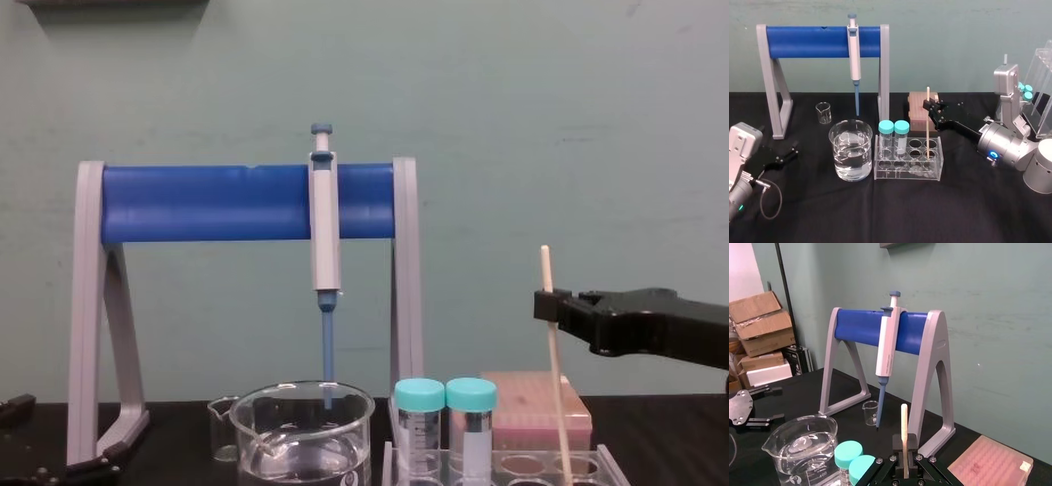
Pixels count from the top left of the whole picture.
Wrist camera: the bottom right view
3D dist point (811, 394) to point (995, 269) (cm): 68.6
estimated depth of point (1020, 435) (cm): 65.5
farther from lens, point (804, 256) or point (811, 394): point (804, 256)
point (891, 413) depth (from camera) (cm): 53.7
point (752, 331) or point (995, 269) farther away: point (752, 331)
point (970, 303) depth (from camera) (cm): 65.0
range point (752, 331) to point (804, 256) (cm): 70.4
